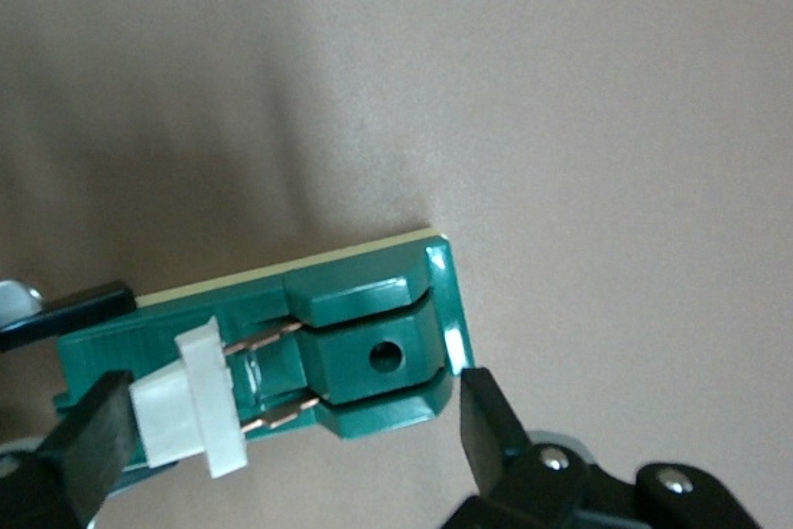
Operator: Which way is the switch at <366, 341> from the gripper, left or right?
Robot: For the switch at <366, 341>, it's right.
